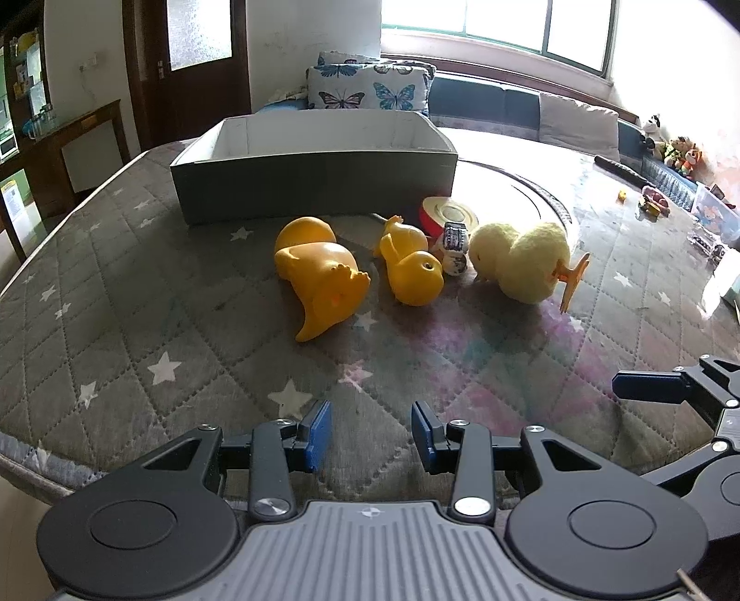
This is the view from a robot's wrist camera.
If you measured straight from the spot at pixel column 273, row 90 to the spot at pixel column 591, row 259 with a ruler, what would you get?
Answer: around 204 cm
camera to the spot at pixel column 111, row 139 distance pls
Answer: around 162 cm
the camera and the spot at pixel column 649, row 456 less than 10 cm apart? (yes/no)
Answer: no
